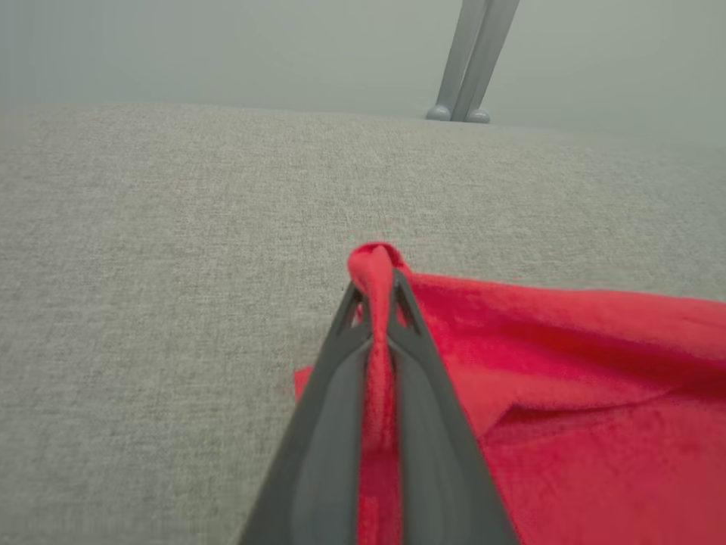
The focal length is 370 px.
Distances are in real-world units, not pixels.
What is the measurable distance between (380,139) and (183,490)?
8.57 inches

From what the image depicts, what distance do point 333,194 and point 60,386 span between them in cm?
14.0

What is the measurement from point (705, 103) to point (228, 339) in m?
0.86

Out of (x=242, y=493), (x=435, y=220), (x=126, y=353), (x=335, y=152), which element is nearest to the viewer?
(x=242, y=493)

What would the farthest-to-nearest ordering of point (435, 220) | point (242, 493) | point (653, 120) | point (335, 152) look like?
1. point (653, 120)
2. point (335, 152)
3. point (435, 220)
4. point (242, 493)

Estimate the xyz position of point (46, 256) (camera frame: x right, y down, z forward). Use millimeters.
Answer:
(-135, -7, 156)

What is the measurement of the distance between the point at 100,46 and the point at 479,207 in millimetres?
545

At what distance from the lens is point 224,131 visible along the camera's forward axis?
0.23m

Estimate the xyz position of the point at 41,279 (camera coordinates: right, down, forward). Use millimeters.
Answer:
(-130, 3, 148)

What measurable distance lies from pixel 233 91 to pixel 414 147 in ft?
1.31

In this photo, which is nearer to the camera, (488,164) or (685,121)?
(488,164)

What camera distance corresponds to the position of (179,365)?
0.13 meters

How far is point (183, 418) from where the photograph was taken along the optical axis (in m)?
0.12

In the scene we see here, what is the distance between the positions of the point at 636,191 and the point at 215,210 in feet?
0.87

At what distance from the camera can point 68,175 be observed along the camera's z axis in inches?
7.52

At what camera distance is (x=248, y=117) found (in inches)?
9.87

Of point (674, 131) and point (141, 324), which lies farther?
point (674, 131)

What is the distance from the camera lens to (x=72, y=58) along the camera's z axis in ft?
1.53

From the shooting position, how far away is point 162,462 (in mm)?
113

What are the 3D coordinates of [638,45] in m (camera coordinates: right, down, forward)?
(0.411, -0.339, 0.521)

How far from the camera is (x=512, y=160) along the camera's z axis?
0.823 feet

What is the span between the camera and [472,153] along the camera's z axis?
0.831ft
